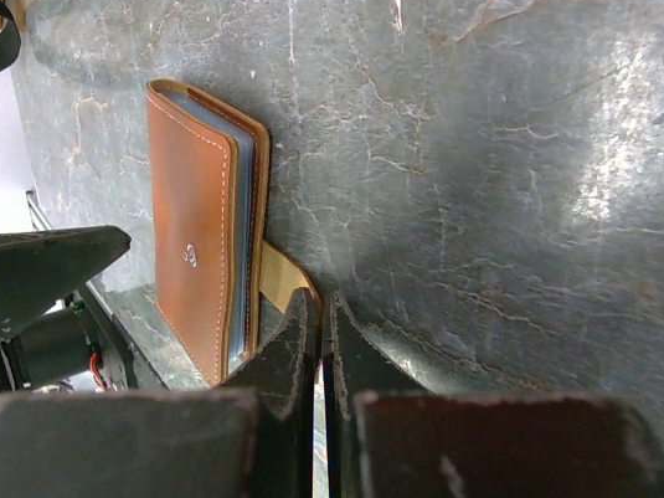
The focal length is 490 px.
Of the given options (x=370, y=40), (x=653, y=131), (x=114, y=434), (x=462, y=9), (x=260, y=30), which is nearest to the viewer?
(x=114, y=434)

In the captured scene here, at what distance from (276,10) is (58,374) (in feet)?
1.319

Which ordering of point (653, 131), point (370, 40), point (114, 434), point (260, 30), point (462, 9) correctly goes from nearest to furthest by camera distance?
point (114, 434), point (653, 131), point (462, 9), point (370, 40), point (260, 30)

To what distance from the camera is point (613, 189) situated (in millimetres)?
83

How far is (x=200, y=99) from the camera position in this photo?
17.9 centimetres

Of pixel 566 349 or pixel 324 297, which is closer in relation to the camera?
pixel 566 349

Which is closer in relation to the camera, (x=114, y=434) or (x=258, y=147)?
(x=114, y=434)

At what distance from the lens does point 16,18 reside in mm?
431

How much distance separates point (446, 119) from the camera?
0.348ft

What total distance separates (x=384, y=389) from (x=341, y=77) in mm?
84

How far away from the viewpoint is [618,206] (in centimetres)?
8.4

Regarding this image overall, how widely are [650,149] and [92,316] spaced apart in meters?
0.452

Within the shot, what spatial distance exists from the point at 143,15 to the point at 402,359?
190mm

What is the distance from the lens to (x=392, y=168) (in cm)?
12.2

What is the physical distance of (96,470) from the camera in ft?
0.101

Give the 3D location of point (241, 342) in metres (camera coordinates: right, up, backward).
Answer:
(-0.035, -0.036, -0.186)

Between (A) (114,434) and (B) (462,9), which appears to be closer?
(A) (114,434)

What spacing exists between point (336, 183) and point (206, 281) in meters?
0.069

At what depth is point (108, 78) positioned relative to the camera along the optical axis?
0.899 feet

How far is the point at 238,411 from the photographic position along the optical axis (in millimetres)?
33

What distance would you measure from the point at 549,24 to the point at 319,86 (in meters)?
0.066

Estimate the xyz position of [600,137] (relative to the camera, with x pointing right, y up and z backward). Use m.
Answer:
(0.046, 0.019, -0.083)

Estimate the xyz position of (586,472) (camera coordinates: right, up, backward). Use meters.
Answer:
(0.016, -0.014, -0.031)
